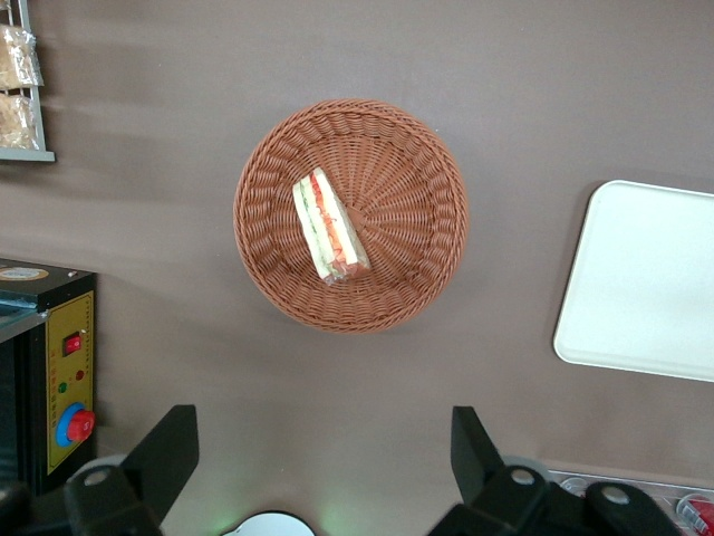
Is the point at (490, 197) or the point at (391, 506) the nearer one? point at (490, 197)
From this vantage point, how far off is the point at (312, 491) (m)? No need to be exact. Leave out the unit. 0.70
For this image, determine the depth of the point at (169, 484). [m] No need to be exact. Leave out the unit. 0.13
